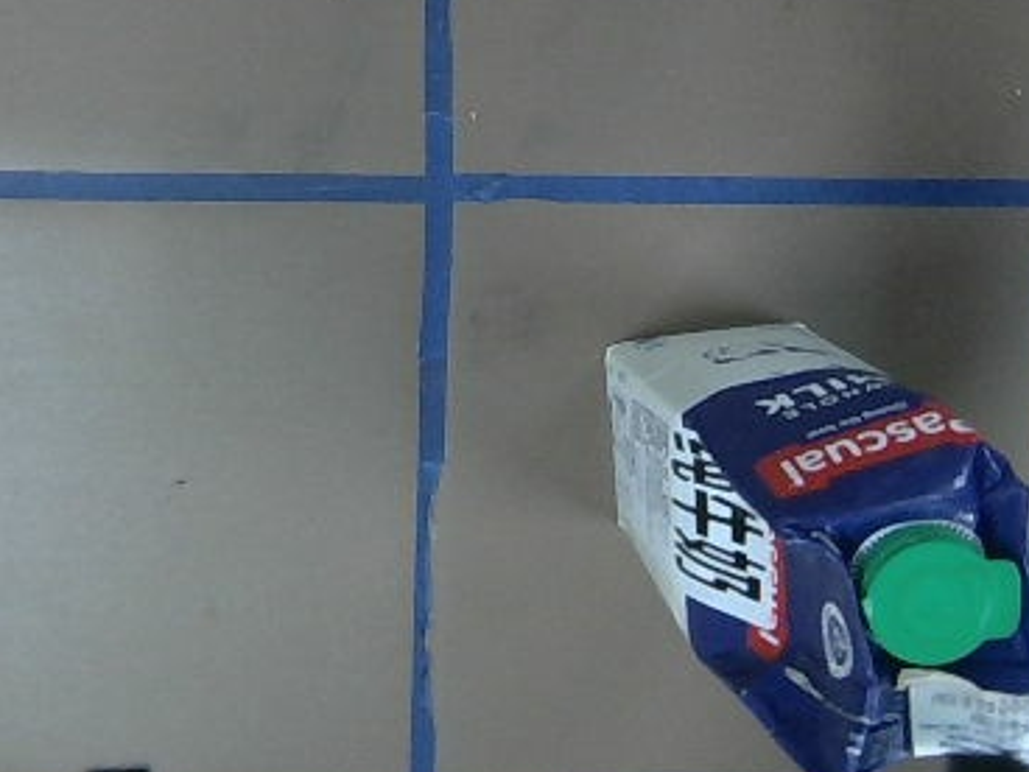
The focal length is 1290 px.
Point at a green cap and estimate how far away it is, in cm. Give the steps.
Position in the image: (938, 597)
Opposite edges: (861, 600), (1020, 584)
Apparent size = √((1020 - 861)² + (600 - 584)²) = 160 px
True size ≈ 3.6 cm
Depth = focal length · true size / apparent size = 1290 · 3.6 / 160 = 29.0 cm
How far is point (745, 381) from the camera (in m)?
0.376
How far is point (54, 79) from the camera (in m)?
0.449
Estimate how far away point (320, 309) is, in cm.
46.9
